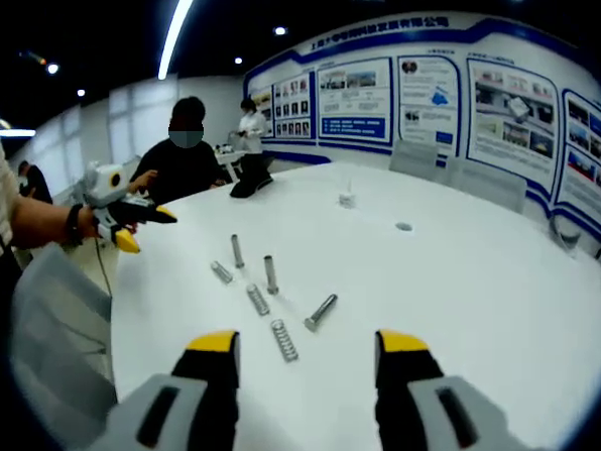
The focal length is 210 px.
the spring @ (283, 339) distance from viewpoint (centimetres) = 21.0
